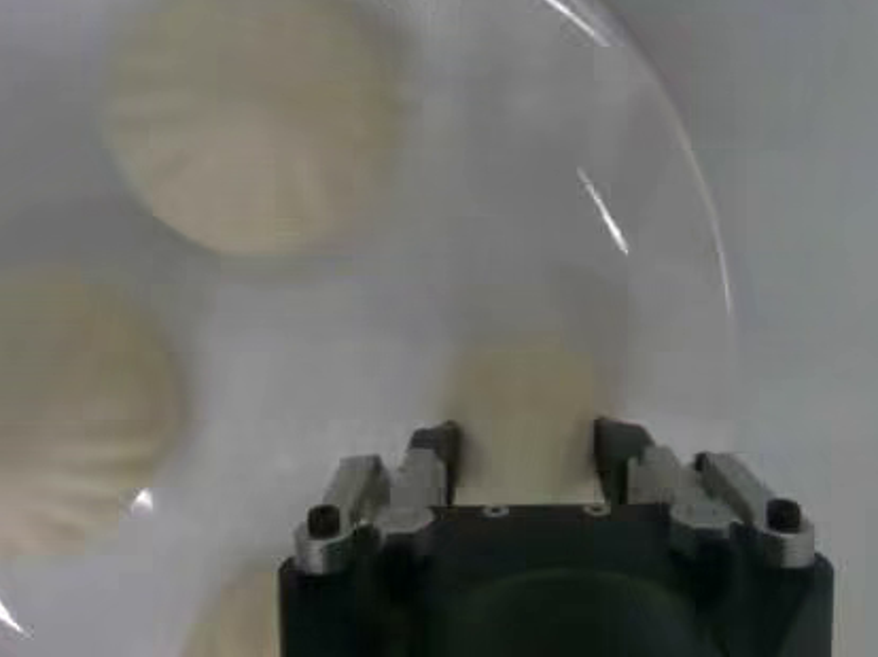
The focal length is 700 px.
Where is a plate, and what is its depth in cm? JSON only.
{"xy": [662, 196], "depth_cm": 24.1}
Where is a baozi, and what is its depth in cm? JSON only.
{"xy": [249, 115], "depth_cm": 21.4}
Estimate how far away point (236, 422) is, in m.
0.227
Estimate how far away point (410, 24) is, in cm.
22.3
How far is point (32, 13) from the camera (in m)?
0.193
